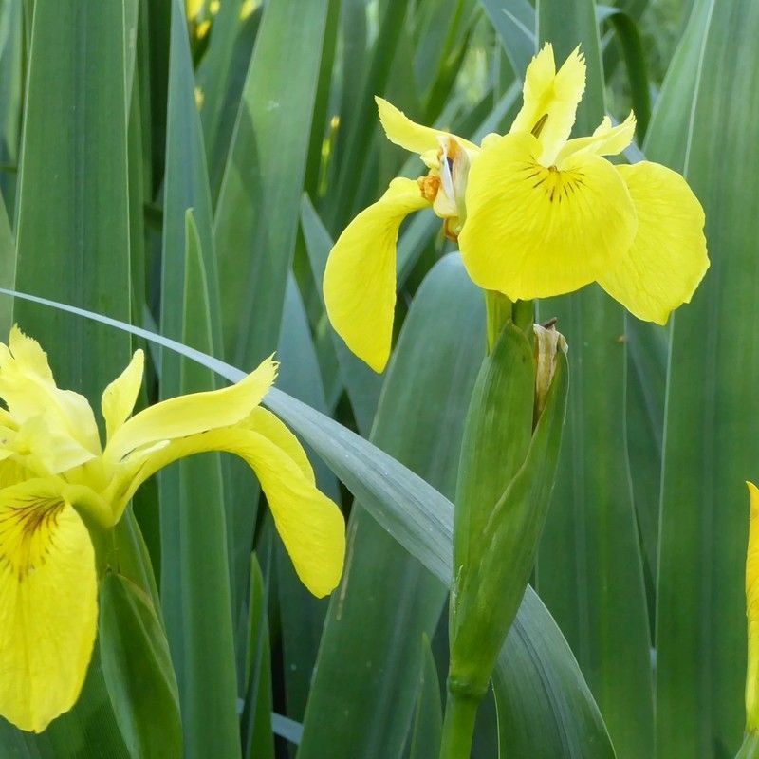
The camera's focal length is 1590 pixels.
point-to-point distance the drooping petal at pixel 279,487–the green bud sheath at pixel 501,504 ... 4.7 cm
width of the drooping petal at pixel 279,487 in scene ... 2.5 cm
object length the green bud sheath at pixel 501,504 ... 9.0 cm
